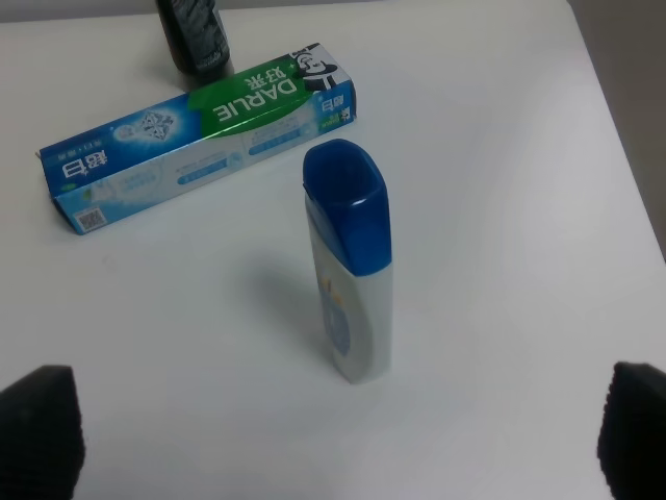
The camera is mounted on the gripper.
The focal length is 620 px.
[request] Which one is deeper in the image, the spot at (439, 475) or the spot at (355, 196)?
[A] the spot at (355, 196)
[B] the spot at (439, 475)
[reply] B
[request] Which one is deeper in the image, the spot at (40, 171) or the spot at (355, 199)?
[A] the spot at (355, 199)
[B] the spot at (40, 171)
[reply] B
[request] Give me the depth of the spot at (636, 260).
[A] 140mm
[B] 83mm
[C] 237mm
[D] 402mm
[reply] D
[request] In this picture, how far from the camera is the spot at (173, 302)?
[A] 412mm
[B] 895mm
[C] 1943mm
[reply] A
[request] Camera-to-spot at (138, 316) range?
[A] 243mm
[B] 683mm
[C] 407mm
[D] 1147mm
[reply] C
[request] dist the spot at (173, 302) to the spot at (355, 196)?
[A] 454mm
[B] 44mm
[C] 208mm
[D] 95mm
[reply] C
[request] What's the spatial distance between the spot at (439, 475) and the spot at (40, 171)?
[A] 838mm
[B] 383mm
[C] 175mm
[reply] B
